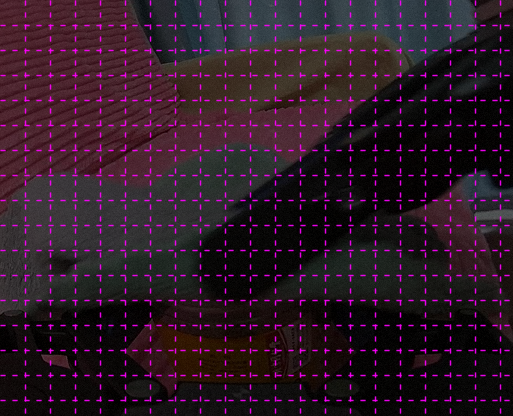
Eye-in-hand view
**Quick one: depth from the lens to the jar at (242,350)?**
approximately 98 mm

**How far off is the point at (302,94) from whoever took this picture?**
approximately 715 mm

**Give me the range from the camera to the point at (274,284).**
approximately 81 mm

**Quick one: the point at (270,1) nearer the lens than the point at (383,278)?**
no

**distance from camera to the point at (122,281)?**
approximately 88 mm

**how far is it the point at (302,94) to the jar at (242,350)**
approximately 693 mm

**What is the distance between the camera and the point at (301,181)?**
approximately 76 mm

